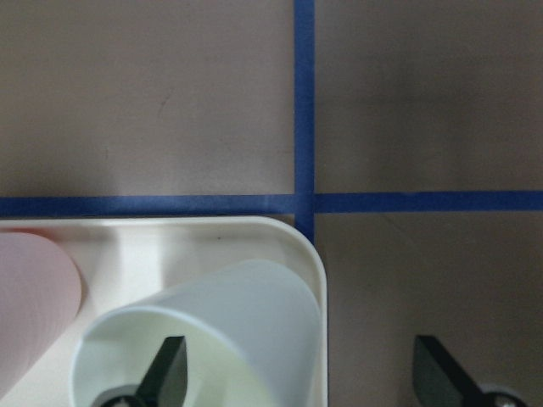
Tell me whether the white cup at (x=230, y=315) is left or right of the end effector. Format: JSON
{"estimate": "left"}
